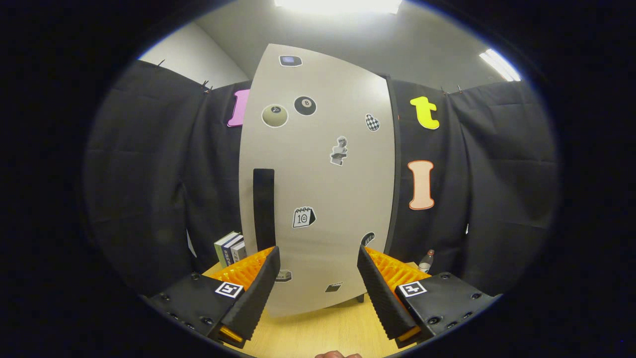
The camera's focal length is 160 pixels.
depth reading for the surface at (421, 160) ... 0.81 metres
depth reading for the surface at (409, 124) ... 0.82 metres
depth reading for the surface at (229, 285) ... 0.06 metres
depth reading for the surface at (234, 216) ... 0.75 metres
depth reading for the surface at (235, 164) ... 0.75 metres
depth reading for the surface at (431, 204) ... 0.80 metres
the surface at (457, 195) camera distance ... 0.76 metres
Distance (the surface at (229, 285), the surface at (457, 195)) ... 1.13 metres
